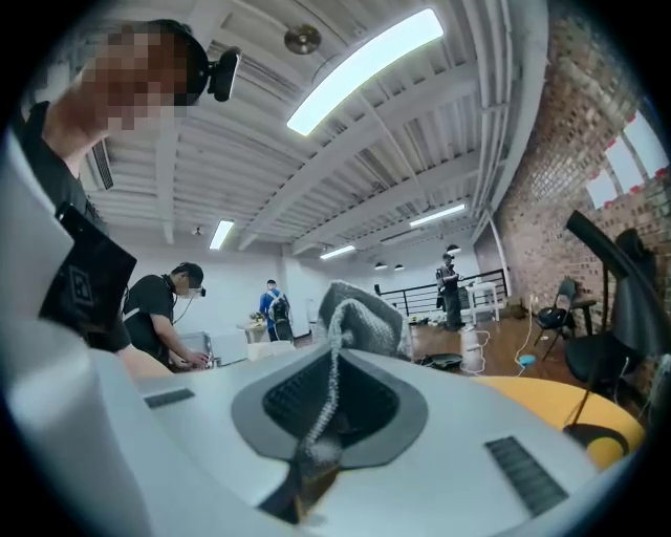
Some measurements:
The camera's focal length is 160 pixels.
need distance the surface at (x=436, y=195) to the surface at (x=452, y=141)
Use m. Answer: My estimate is 1.630 m.
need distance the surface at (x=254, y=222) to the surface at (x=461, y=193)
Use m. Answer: My estimate is 4.771 m.
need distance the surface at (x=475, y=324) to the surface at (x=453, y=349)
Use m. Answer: My estimate is 1.169 m.
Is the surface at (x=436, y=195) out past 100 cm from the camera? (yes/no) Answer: Yes.
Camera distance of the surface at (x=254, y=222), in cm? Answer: It's roughly 304.1 cm from the lens.
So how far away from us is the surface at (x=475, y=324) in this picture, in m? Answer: It's roughly 2.460 m from the lens.
